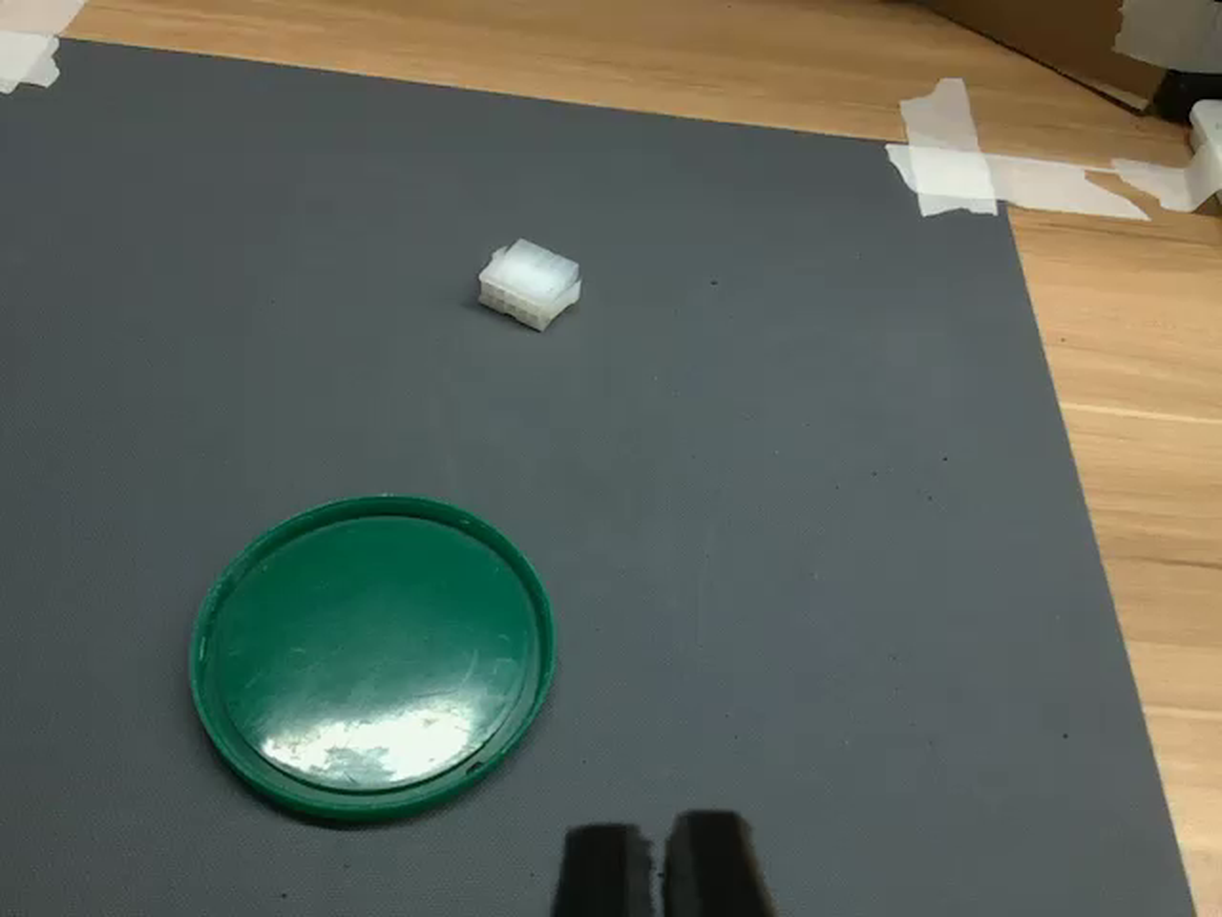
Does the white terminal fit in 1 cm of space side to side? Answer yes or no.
no
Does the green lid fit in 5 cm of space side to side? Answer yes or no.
no
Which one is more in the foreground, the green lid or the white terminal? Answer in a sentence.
In this photo, of the green lid and the white terminal, the one closer to the camera is the green lid.
